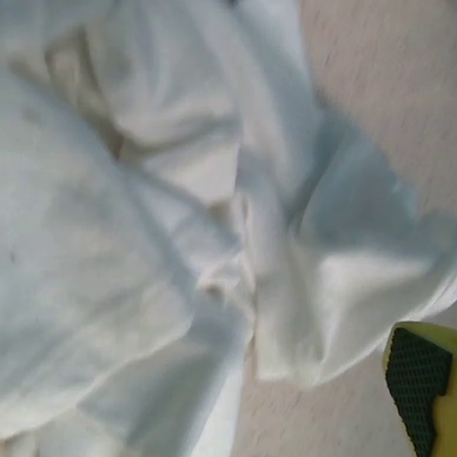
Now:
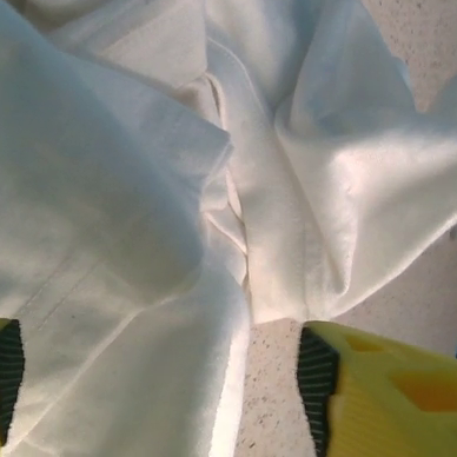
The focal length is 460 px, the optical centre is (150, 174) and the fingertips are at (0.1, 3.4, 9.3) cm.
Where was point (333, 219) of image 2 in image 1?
[320, 306]
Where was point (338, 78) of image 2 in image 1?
[341, 201]
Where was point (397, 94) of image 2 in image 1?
[392, 216]
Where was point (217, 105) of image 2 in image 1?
[244, 213]
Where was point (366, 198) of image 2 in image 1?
[346, 294]
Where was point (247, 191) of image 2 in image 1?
[262, 276]
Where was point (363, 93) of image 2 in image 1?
[361, 213]
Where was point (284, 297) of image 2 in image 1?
[279, 359]
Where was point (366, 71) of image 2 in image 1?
[369, 195]
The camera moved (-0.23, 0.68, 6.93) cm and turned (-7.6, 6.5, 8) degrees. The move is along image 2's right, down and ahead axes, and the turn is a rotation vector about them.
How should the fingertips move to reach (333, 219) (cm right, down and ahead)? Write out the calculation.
Same point in image 1: (320, 306)
Lens distortion: small
With the camera's turn undone = (320, 306) rotated by (7.6, -6.5, -8) degrees = (271, 219)
Parallax in x = 271 - 333 = -62 px
Pixels from centre = 271 - 150 = 121 px
Depth = (focal length · move right - pixels from centre · move ahead) / parallax = (460 · (-0.23) - 121 · 6.93) / (-62) = (-105.8 - 838.53) / (-62) = -944.33 / (-62) = 15.2 cm
Right of the camera = (x - centre x) · depth / focal length = (333 - 150) · 15.2 / 460 = 6.0 cm
Down from the camera = (y - centre y) · depth / focal length = (219 - 174) · 15.2 / 460 = 1.5 cm
Offset = (right, down, depth) - fingertips = (6.0, 1.5, 15.2) - (0.1, 3.4, 9.3) = (5.9, -1.9, 5.9) cm
Between the fingers? no
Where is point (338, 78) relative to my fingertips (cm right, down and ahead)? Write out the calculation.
Same point in image 1: (341, 201)
Lens distortion: small
With the camera's turn undone = (341, 201) rotated by (7.6, -6.5, -8) degrees = (281, 118)
Parallax in x = 281 - 338 = -57 px
Pixels from centre = 281 - 150 = 131 px
Depth = (focal length · move right - pixels from centre · move ahead) / parallax = (460 · (-0.23) - 131 · 6.93) / (-57) = (-105.8 - 907.83) / (-57) = -1013.63 / (-57) = 17.8 cm
Right of the camera = (x - centre x) · depth / focal length = (338 - 150) · 17.8 / 460 = 7.3 cm
Down from the camera = (y - centre y) · depth / focal length = (78 - 174) · 17.8 / 460 = -3.7 cm
Offset = (right, down, depth) - fingertips = (7.3, -3.7, 17.8) - (0.1, 3.4, 9.3) = (7.2, -7.1, 8.5) cm
Between the fingers? no
